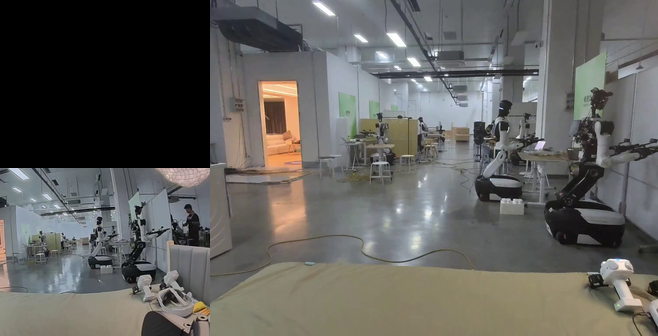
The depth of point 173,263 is 1.22 m.
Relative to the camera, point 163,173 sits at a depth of 1.34 m.
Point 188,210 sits 3.99 m from the camera.
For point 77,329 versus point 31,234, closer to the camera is point 77,329.
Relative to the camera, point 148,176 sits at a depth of 7.20 m.
